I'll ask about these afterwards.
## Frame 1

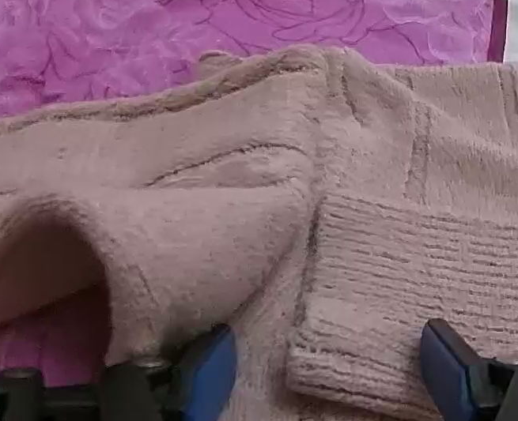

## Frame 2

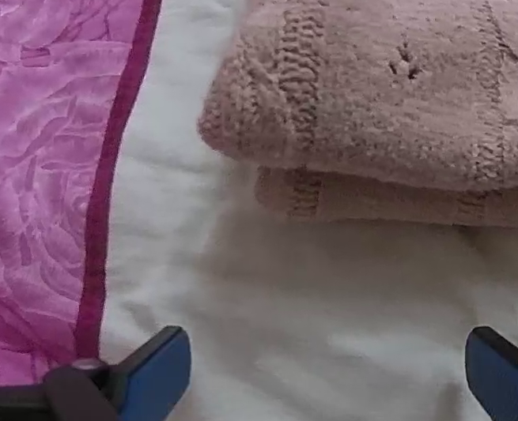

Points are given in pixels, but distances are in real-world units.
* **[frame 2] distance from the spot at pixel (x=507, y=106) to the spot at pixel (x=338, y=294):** 7.5 cm
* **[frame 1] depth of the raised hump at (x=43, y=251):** 14.0 cm
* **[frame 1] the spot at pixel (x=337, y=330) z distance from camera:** 15.8 cm
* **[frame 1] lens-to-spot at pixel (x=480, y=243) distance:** 18.4 cm
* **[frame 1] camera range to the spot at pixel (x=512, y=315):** 16.3 cm
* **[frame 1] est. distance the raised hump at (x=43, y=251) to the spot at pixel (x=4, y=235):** 1.2 cm
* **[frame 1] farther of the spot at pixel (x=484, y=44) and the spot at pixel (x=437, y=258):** the spot at pixel (x=484, y=44)
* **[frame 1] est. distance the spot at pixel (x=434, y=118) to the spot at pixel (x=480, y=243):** 7.0 cm
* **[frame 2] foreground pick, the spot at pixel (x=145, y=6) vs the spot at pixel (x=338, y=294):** the spot at pixel (x=338, y=294)
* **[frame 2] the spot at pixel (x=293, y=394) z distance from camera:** 16.5 cm
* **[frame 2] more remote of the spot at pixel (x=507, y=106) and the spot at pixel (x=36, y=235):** the spot at pixel (x=36, y=235)
